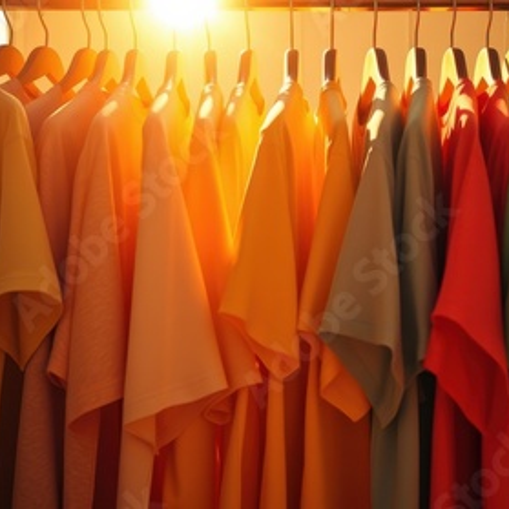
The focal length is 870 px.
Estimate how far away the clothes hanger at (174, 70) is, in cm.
121.1
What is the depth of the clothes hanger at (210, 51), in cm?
124.7
